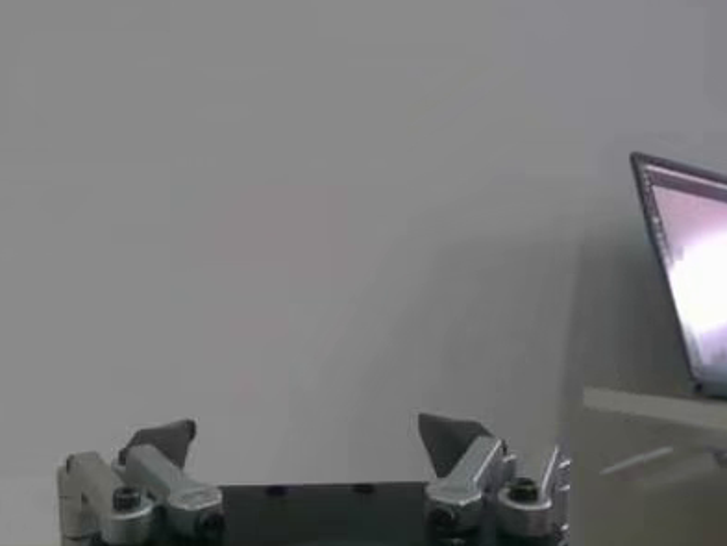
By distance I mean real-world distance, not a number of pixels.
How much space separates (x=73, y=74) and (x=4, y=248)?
17.4 cm

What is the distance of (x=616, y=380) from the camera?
723 mm

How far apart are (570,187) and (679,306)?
7.36 inches

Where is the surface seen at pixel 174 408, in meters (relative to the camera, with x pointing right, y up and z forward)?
(-0.178, -0.127, 0.554)

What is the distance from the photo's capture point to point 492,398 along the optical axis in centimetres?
67.0

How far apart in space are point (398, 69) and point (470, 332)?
0.290m

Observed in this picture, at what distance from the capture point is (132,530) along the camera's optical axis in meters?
0.139

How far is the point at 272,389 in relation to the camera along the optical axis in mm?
591

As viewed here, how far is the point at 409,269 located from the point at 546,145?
0.221 metres

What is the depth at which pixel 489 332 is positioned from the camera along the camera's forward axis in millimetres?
678

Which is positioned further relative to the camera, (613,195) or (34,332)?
(613,195)

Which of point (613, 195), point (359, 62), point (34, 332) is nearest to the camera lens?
point (34, 332)

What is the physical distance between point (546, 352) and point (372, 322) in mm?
206

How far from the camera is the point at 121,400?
538 millimetres

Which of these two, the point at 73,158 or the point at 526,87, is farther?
the point at 526,87

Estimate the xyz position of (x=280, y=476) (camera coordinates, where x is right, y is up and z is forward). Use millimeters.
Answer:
(-81, -197, 578)

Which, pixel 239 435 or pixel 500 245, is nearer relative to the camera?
pixel 239 435

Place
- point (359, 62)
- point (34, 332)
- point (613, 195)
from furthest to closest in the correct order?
1. point (613, 195)
2. point (359, 62)
3. point (34, 332)

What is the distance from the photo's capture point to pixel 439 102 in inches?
26.74

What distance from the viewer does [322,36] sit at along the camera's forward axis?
0.638 metres

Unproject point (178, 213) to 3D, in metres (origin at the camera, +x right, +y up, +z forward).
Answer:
(-0.179, 0.057, 0.576)

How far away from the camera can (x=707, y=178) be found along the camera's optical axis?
0.727m

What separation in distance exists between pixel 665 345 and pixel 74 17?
0.729 metres
